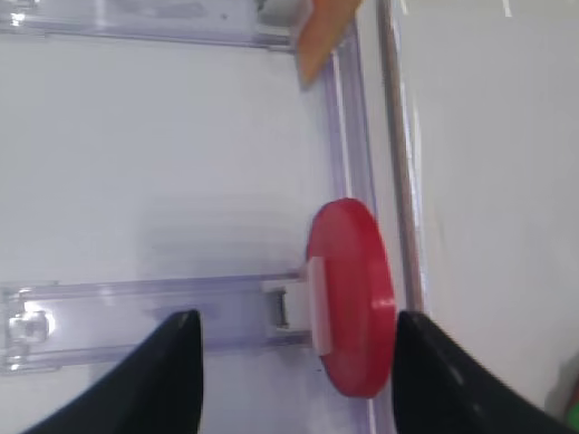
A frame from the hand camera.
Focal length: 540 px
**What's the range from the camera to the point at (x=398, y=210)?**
285 mm from the camera.

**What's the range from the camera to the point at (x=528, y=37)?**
325 mm from the camera.

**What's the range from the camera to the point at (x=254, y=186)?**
269 mm from the camera.

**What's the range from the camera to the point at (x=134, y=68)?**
263 mm from the camera.

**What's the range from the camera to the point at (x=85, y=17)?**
260 mm from the camera.

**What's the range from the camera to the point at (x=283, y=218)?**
271 mm from the camera.

